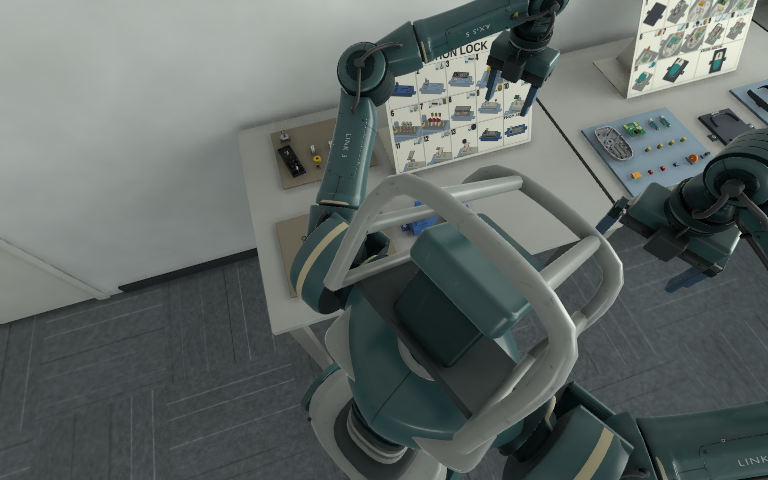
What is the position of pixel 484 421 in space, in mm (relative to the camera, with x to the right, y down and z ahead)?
(73, 132, 274)

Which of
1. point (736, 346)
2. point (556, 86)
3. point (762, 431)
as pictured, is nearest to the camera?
point (762, 431)

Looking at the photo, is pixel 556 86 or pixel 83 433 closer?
pixel 556 86

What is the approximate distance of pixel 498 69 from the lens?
2.298 feet

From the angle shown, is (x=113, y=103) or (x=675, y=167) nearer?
(x=113, y=103)

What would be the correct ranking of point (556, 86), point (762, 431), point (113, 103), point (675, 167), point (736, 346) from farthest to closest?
point (736, 346) → point (556, 86) → point (675, 167) → point (113, 103) → point (762, 431)

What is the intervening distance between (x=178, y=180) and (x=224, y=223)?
0.308m

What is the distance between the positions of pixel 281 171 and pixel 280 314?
1.387 feet

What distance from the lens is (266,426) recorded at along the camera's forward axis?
4.856ft

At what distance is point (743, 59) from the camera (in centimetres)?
129.2

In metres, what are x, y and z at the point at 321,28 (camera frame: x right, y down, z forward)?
(-0.166, -0.562, 1.003)

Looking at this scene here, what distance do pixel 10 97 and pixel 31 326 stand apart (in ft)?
4.147

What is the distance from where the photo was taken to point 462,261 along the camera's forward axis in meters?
0.300

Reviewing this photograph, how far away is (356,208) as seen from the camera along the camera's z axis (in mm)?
632

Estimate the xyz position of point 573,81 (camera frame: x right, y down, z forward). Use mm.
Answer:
(629, -526, 1254)

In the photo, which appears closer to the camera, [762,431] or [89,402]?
[762,431]

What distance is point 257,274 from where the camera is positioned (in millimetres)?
1791

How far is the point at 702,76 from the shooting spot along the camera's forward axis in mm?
1238

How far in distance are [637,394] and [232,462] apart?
1603mm

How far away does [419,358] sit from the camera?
1.157 feet

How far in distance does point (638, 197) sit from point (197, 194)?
1.350 metres

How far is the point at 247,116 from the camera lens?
1163 millimetres

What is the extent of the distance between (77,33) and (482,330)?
107.7 cm
